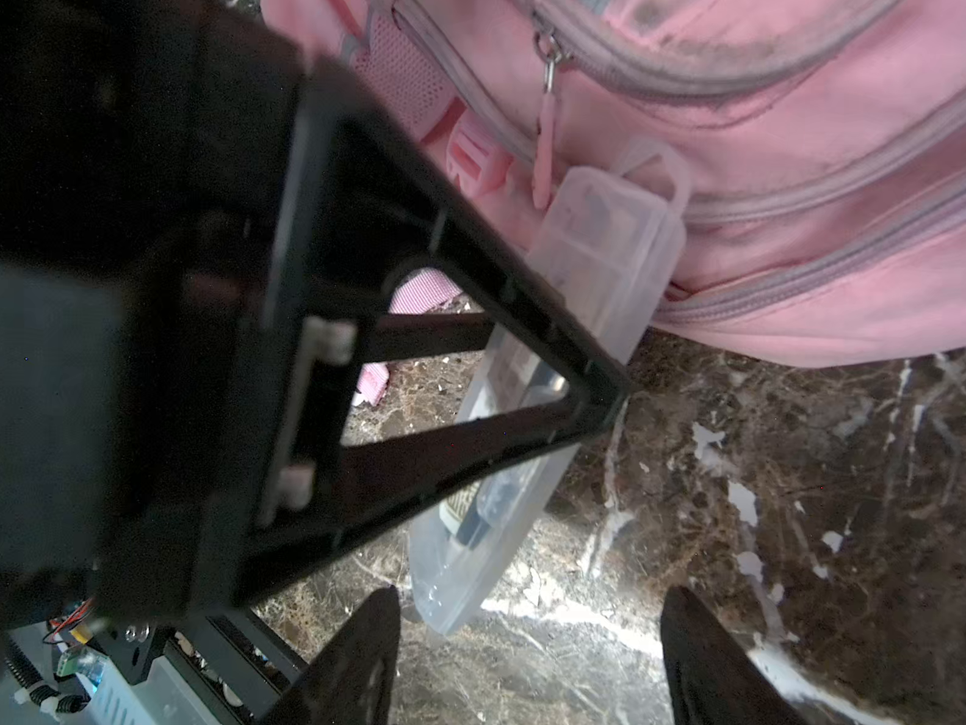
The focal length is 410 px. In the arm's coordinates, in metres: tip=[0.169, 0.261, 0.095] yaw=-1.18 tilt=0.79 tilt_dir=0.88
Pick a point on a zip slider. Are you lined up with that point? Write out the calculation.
Zip slider: at (553, 57)
Where the gripper would land if lowered straight down: (609, 548)
Gap right in the picture ≈ 0.010 m (measured in the arm's xy plane; from this camera angle, the point appears left of the landing spot)
Gap up in the picture ≈ 0.138 m
Picture right, in the arm's axes = (cos(yaw), sin(yaw)) = (cos(-1.18), sin(-1.18)) = (0.381, -0.925)
Picture up, in the arm's axes = (-sin(yaw), cos(yaw)) = (0.925, 0.381)
Move = gap right · picture right + gap up · picture up = 0.010 · (0.381, -0.925) + 0.138 · (0.925, 0.381) = (0.131, 0.043) m
Target = tip + move = (0.169, 0.261) + (0.131, 0.043) = (0.300, 0.304) m
Length of the move = √(0.131² + 0.043²) = 0.138 m
Lined up (within 0.02 m)? 0.138 ≥ 0.02, so no
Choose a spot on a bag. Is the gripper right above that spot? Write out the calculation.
Bag: at (895, 134)
Where the gripper would land if lowered straight down: (609, 548)
Gap right in the picture ≈ 0.092 m
Gap up in the picture ≈ 0.108 m
Picture right, in the arm's axes = (cos(yaw), sin(yaw)) = (cos(-1.18), sin(-1.18)) = (0.381, -0.925)
Picture up, in the arm's axes = (-sin(yaw), cos(yaw)) = (0.925, 0.381)
Move = gap right · picture right + gap up · picture up = 0.092 · (0.381, -0.925) + 0.108 · (0.925, 0.381) = (0.135, -0.044) m
Target = tip + move = (0.169, 0.261) + (0.135, -0.044) = (0.304, 0.217) m
Length of the move = √(0.135² + (-0.044)²) = 0.142 m
Lined up (within 0.02 m)? 0.142 ≥ 0.02, so no
